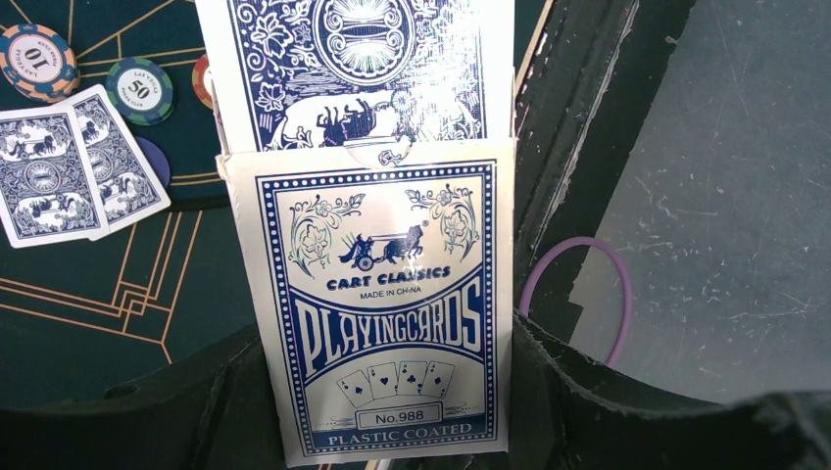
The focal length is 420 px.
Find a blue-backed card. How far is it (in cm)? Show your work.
Location: (53, 210)
Edges: (38, 109), (57, 242)
Apparent size = sqrt((57 - 38)^2 + (242 - 109)^2) = 134 px
Real size: about 8.8 cm
Distance from the camera = focal length * real size / apparent size = 420 * 8.8 / 134 = 27.6 cm
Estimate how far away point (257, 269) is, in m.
0.09
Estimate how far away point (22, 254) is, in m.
0.29
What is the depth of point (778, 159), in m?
0.39
